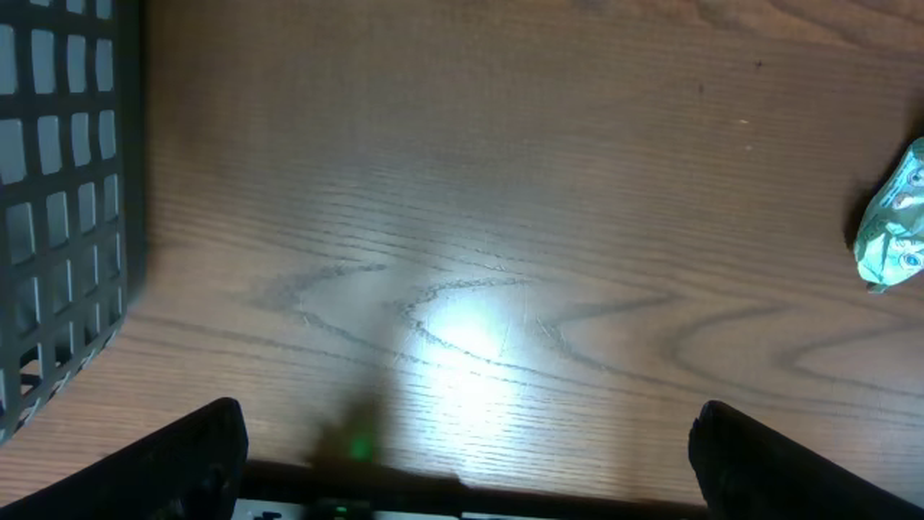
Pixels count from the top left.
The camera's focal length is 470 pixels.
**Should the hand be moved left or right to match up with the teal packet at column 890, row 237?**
From what I can see, right.

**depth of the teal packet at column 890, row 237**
That's 298 mm.

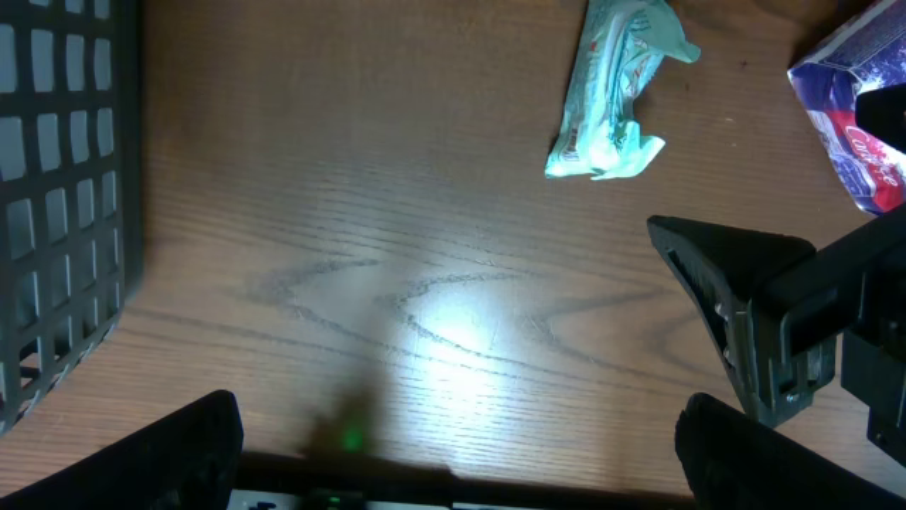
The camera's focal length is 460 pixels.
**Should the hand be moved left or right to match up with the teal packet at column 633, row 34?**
From what I can see, right.

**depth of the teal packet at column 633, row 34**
That's 245 mm.

